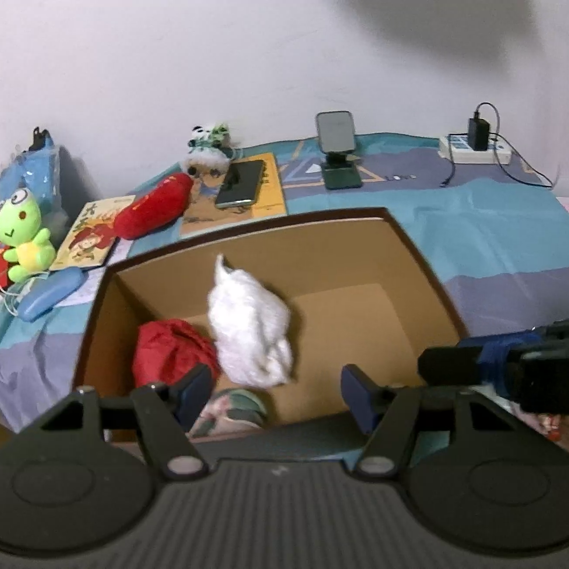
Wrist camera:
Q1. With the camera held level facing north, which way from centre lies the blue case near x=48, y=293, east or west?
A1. west

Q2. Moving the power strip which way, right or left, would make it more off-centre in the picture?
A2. right

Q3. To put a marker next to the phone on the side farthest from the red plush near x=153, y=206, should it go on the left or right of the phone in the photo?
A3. right

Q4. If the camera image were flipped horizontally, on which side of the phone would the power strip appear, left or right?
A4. left

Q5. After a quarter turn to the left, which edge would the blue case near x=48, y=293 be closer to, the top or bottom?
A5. bottom

